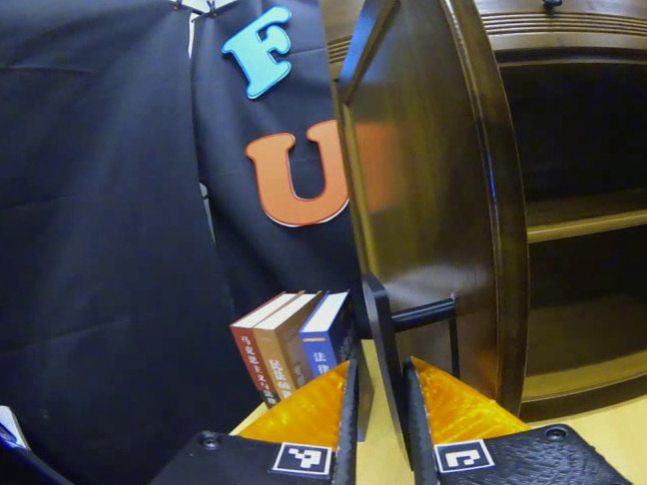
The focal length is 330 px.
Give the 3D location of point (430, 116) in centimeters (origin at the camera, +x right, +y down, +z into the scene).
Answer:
(4.6, -6.3, 12.5)

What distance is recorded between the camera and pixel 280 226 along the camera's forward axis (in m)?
0.859

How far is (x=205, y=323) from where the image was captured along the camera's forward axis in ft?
2.473

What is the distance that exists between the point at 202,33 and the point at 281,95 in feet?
1.380

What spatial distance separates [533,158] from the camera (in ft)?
1.732

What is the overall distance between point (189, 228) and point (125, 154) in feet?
0.854

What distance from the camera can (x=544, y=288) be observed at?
0.582m

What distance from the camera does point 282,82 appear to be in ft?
2.505

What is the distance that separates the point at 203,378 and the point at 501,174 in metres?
0.840

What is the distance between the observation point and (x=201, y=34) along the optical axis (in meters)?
0.765

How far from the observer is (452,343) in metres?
0.141

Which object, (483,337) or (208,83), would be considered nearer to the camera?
(483,337)

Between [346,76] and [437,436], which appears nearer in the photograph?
[437,436]

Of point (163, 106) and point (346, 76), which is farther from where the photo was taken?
point (163, 106)

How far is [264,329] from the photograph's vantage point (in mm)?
410

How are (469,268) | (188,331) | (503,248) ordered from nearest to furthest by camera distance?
(503,248)
(469,268)
(188,331)

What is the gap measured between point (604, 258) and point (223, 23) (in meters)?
1.310

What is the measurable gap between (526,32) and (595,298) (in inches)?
25.25

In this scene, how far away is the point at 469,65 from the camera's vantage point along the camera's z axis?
0.086 m

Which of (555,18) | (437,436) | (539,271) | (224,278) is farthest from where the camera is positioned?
(224,278)

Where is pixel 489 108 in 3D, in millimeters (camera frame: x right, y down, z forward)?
(55, -52, 89)

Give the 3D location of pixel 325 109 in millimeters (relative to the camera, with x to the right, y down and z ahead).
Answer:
(-5, -379, 744)

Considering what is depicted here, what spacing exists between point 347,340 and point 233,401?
54.1 centimetres
